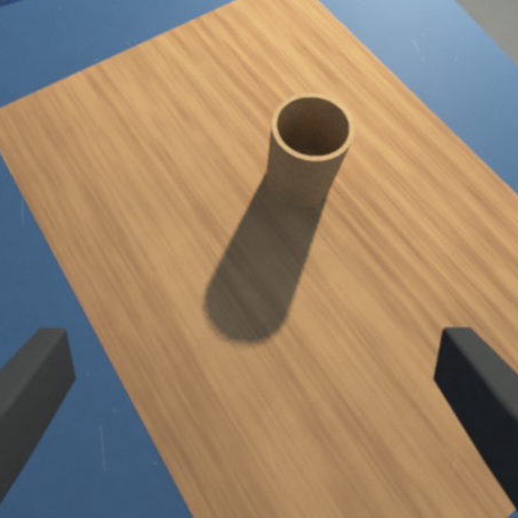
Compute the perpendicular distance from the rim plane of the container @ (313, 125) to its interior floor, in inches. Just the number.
2.2
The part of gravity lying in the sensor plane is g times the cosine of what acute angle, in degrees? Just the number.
70
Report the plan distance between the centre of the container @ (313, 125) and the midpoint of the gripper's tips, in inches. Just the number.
6.4
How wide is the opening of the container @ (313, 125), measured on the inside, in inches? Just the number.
1.8
